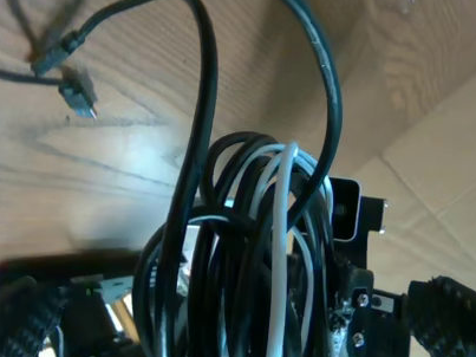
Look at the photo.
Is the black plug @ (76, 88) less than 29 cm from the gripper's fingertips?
Yes.

